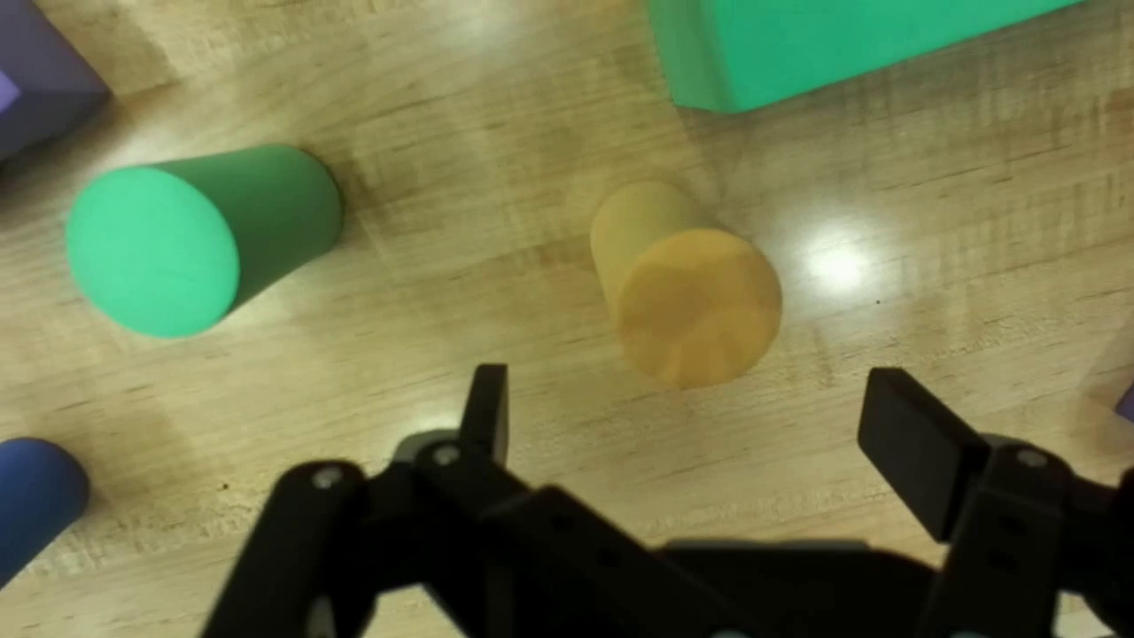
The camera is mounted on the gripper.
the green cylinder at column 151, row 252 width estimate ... 39 mm
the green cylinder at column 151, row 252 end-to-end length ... 79 mm
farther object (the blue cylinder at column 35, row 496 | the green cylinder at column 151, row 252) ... the blue cylinder
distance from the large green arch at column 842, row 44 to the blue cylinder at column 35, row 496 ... 278 mm
